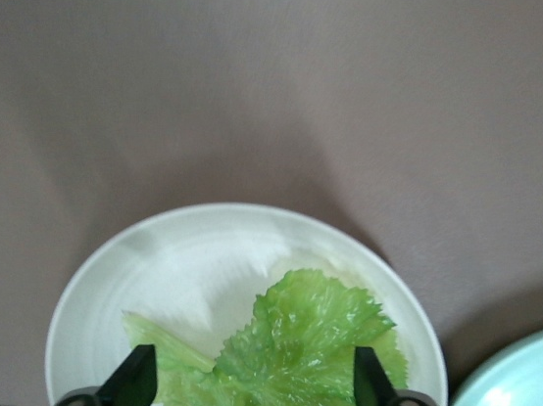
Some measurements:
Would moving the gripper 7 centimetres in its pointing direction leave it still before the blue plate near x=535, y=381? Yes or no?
no

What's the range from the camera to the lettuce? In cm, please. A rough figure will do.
22

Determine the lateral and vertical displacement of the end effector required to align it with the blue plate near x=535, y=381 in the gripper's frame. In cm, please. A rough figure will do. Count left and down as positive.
-16, 3

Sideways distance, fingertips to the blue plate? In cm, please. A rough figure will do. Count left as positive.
-16

